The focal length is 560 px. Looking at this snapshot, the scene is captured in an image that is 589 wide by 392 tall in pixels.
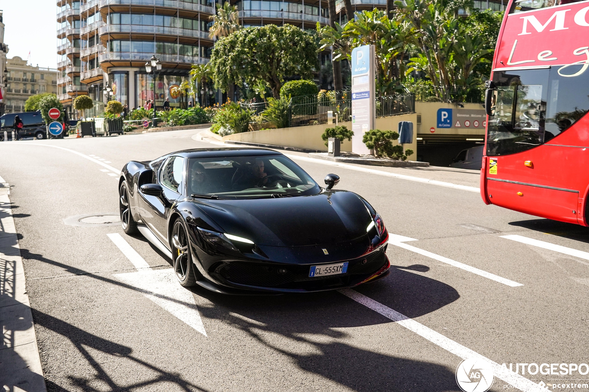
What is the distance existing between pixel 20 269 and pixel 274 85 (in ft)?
104

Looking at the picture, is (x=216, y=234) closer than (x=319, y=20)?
Yes

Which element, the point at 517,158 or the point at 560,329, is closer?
the point at 560,329

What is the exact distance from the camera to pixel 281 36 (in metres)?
35.1

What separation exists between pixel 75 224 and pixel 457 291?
582 cm

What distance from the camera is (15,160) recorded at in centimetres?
1845

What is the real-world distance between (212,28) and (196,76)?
635 cm

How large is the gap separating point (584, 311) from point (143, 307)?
3.69 m

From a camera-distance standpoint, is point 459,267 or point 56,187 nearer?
point 459,267

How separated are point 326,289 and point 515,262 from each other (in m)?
2.76

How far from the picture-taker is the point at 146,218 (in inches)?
259

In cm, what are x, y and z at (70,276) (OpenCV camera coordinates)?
(-229, 82, 569)

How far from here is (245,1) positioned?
64.6 meters

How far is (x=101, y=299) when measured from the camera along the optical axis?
16.2 ft

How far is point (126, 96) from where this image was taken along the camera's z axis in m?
63.1

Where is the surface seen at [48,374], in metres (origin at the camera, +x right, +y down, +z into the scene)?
(-1.55, 1.12, 3.51)

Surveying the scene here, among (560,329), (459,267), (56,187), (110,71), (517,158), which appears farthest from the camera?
(110,71)

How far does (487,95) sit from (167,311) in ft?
21.2

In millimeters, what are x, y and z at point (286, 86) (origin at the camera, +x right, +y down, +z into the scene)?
(-423, -5795, 29435)

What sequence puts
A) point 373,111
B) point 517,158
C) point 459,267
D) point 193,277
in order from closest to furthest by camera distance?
1. point 193,277
2. point 459,267
3. point 517,158
4. point 373,111

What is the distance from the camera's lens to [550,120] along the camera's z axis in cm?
787

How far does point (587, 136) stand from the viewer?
728cm

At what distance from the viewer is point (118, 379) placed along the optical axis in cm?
341
